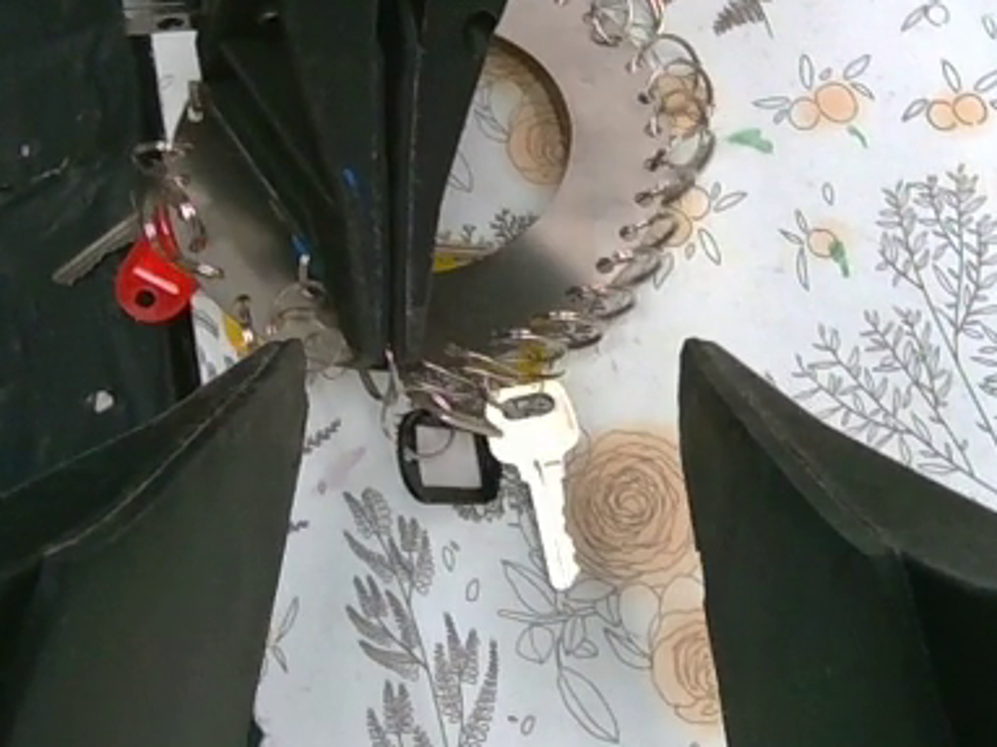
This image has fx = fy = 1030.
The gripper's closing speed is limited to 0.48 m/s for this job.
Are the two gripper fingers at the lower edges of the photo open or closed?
The gripper is open.

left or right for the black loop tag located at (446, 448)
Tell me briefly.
Left, that's it.

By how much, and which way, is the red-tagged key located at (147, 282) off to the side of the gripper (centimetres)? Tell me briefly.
For the red-tagged key located at (147, 282): 9.9 cm to the left.

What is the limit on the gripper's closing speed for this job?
The closing speed is limited to 0.48 m/s.

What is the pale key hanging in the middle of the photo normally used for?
It is normally used for opening and closing a lock.

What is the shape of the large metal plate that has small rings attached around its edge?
The metal plate is a round ring with a large hole in the centre.

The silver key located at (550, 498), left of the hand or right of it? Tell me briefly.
Going by the photo, right.

